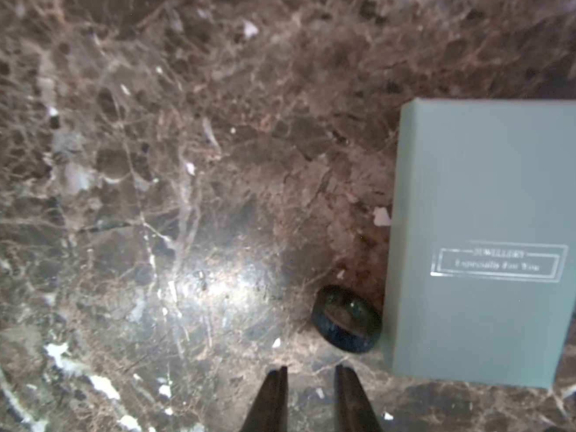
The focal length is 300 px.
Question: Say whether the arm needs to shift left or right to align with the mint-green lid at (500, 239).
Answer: It's right for the mint-green lid at (500, 239).

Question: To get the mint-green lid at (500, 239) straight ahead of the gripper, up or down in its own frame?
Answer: Go up.

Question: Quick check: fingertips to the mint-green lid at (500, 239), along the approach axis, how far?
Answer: 0.8 centimetres or so.

